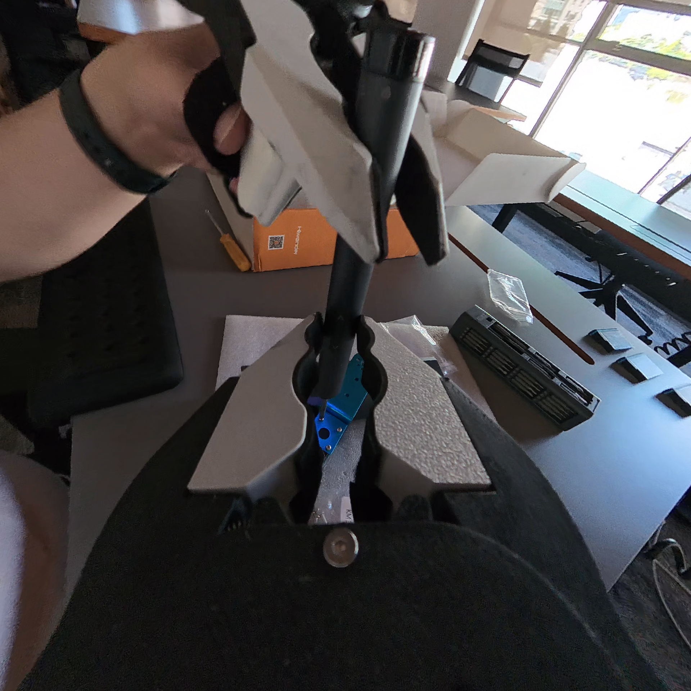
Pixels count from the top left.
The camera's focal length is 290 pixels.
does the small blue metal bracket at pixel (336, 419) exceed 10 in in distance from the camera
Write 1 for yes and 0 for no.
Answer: 0
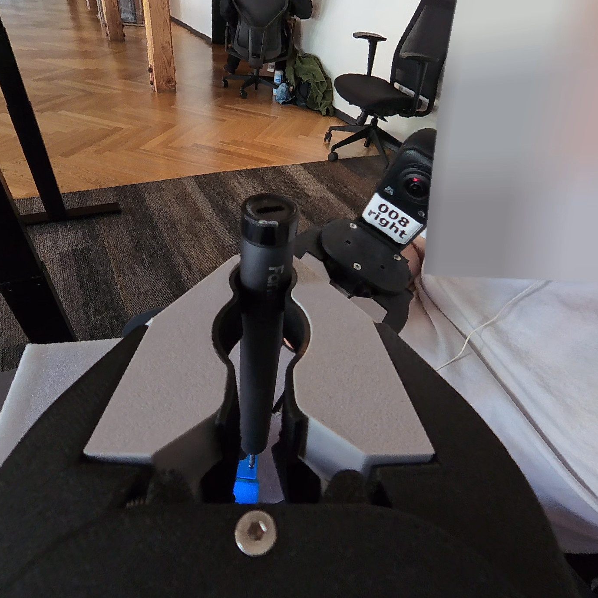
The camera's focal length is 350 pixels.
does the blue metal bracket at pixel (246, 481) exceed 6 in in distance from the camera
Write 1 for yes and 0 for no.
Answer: 1
